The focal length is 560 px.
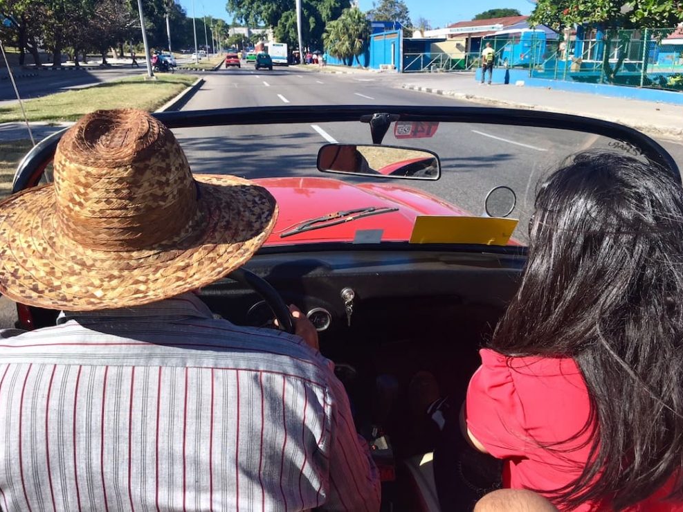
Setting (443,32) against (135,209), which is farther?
(443,32)

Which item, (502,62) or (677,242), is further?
(502,62)

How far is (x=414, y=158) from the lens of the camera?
2331 mm

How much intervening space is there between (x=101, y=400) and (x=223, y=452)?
0.26 metres

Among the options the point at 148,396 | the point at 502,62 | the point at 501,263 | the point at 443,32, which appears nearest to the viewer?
the point at 148,396

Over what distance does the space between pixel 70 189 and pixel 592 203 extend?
1.14 meters

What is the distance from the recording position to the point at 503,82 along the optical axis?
28859 millimetres

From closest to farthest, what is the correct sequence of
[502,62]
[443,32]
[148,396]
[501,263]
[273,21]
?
[148,396] → [501,263] → [502,62] → [443,32] → [273,21]

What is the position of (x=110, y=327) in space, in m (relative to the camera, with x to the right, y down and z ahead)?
(-0.50, 0.15, 1.21)

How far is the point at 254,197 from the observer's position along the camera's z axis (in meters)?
1.58

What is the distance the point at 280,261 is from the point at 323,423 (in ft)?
3.45

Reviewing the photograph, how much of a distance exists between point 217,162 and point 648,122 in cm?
1054

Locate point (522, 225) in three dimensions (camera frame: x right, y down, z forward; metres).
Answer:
(0.68, -0.11, 2.11)

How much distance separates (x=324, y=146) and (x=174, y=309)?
126cm

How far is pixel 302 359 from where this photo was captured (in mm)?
1241

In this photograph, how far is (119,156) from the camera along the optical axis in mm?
1197

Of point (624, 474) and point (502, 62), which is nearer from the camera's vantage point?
point (624, 474)

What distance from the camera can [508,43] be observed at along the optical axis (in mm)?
34886

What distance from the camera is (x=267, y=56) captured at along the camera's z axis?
52888 millimetres

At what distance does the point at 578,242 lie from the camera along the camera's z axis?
3.96ft

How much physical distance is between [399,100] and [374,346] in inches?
720

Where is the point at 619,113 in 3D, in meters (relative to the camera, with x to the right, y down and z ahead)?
(7.43, -3.82, 15.00)

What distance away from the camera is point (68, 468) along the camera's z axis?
113 centimetres
